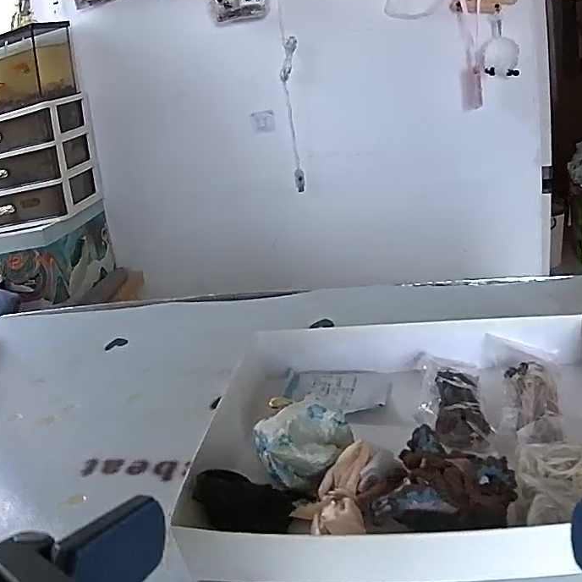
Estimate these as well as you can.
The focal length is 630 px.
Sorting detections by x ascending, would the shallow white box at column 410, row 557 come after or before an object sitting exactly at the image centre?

after

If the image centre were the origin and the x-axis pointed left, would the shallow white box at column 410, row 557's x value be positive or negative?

negative

